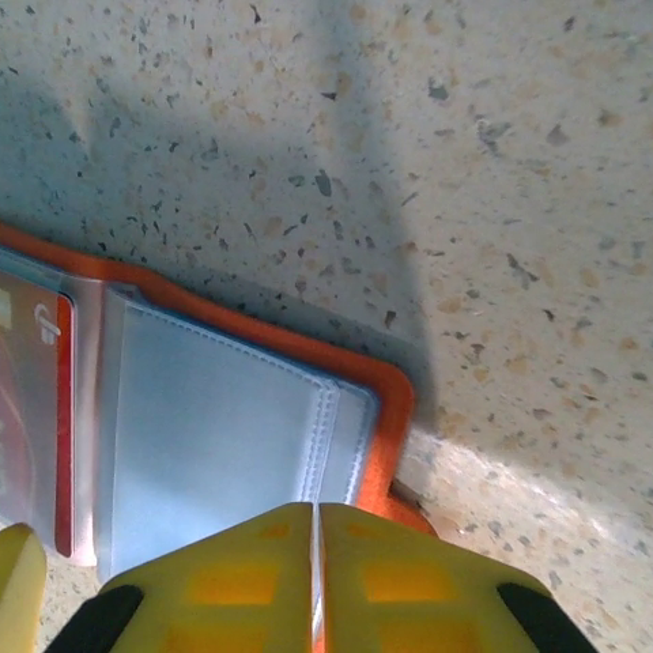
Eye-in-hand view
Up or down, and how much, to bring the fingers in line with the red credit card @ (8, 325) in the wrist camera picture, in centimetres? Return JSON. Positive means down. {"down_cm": -1.0}
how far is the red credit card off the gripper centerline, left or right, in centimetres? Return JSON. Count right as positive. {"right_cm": -8.2}
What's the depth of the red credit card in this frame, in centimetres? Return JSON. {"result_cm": 14.3}
